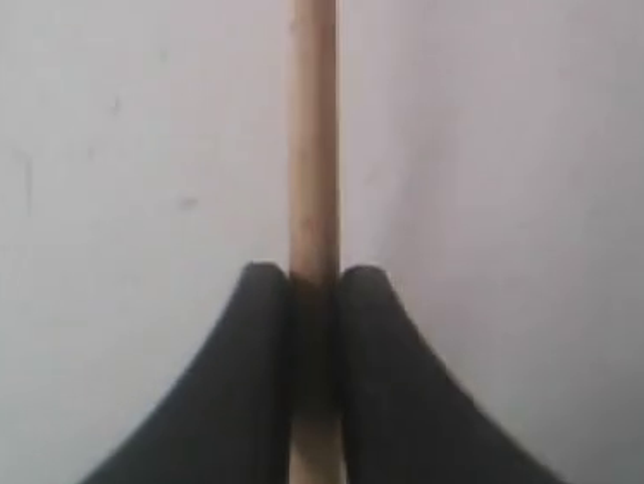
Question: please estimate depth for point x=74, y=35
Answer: roughly 16.2 centimetres

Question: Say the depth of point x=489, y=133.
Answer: roughly 15.5 centimetres

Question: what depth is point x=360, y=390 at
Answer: roughly 9.2 centimetres

